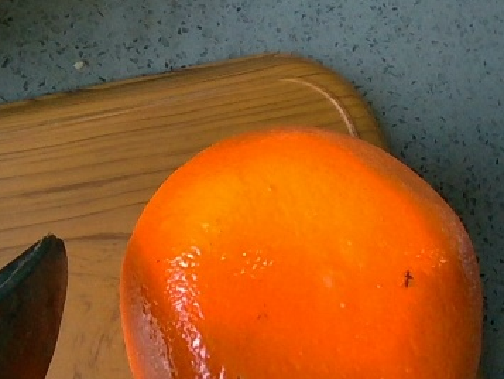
the orange separation from fingertips: 1.1 centimeters
